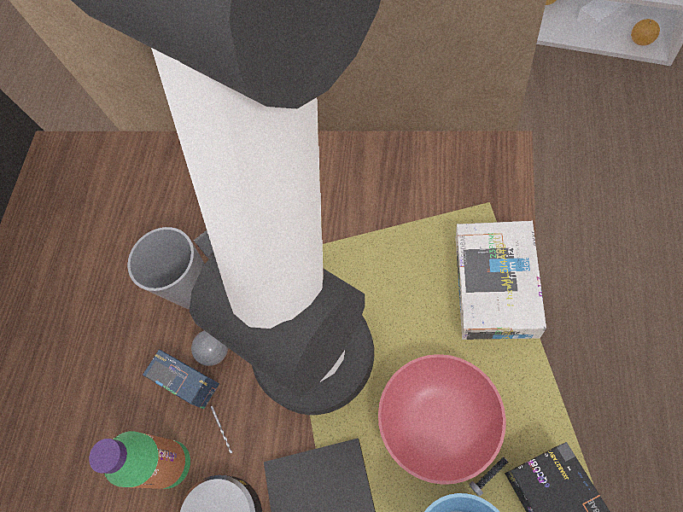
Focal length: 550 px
* **measured distance the bowl at (441, 419) to the bottle at (141, 461):** 31.0 cm
* **measured distance the spot at pixel (501, 293) to the box at (499, 281):** 1.4 cm
* **measured distance the spot at pixel (360, 484) to the spot at pixel (472, 287):** 24.4 cm
* **measured distance the spot at pixel (327, 280) to the spot at pixel (218, 47):** 27.9 cm
